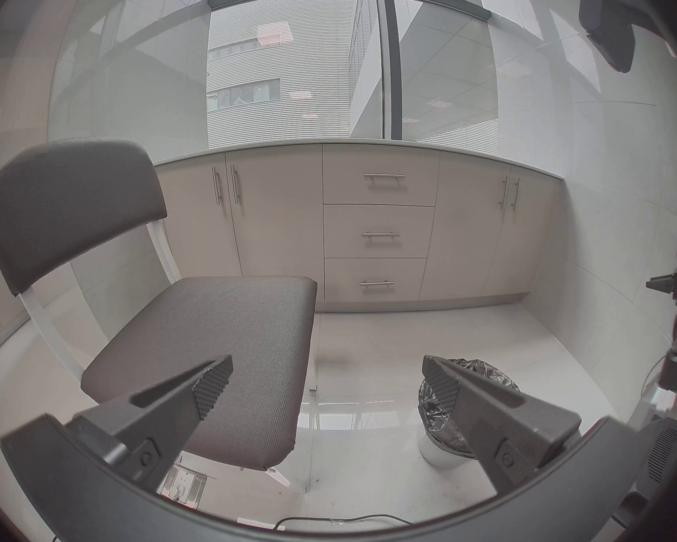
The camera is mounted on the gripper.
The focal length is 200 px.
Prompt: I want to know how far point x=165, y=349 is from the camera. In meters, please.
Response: 0.244

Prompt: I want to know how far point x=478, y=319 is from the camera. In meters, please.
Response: 0.977

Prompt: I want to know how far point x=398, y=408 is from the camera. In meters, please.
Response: 0.597

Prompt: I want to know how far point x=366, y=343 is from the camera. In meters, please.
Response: 0.867

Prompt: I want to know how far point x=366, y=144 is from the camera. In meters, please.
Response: 0.641

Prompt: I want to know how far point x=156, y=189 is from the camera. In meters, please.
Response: 0.339

